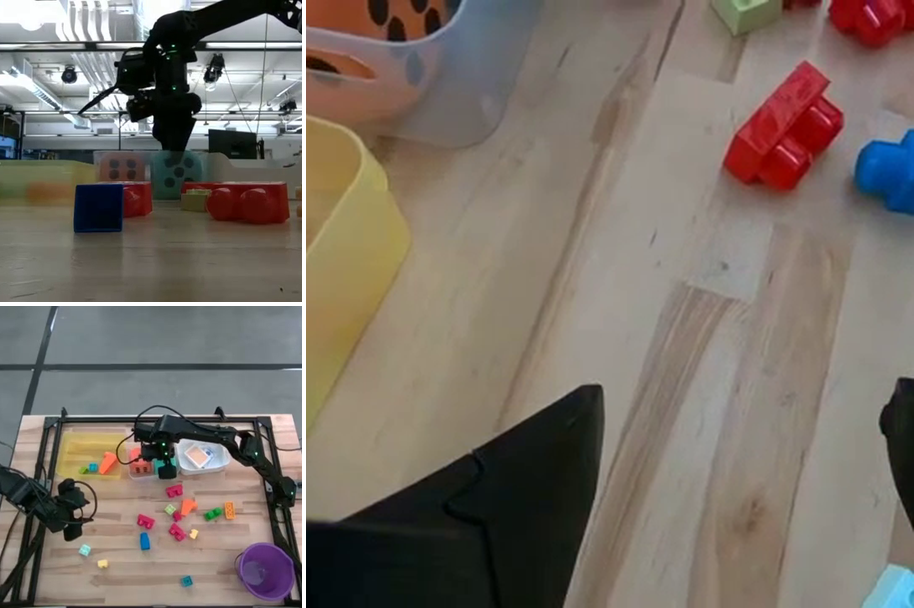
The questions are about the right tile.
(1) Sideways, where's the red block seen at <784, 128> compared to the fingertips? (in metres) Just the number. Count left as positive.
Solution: -0.036
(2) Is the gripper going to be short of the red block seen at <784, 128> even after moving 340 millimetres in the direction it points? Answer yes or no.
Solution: no
